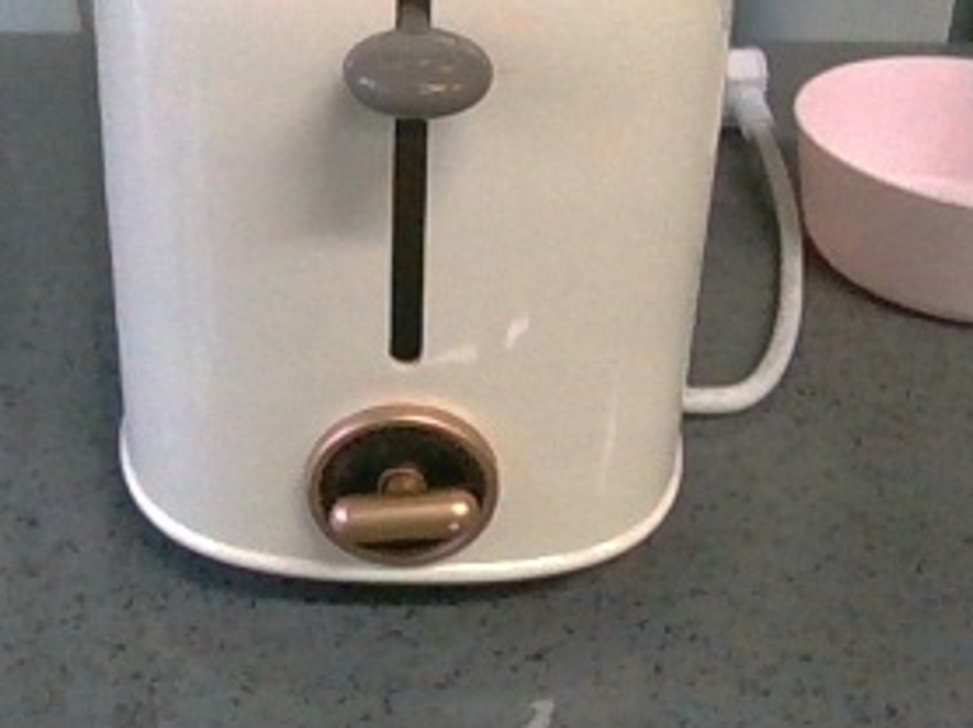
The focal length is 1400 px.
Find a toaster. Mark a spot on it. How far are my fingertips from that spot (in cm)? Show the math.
Where the fingertips would meet: at (461, 559), depth ≈ 10.2 cm
Toaster: at (414, 54), depth ≈ 23.3 cm
Forward = object depth − fingertip depth = 23.3 − 10.2 = 13.1 cm
Right of the fingertips ≈ 0.4 cm
Down from the fingertips ≈ -5.6 cm
Distance = √(forward² + right² + down²) = √(13.1² + 0.4² + (-5.6)²) = 14.3 cm
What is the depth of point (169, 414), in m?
0.297
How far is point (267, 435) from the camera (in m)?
0.287
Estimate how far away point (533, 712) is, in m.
0.290
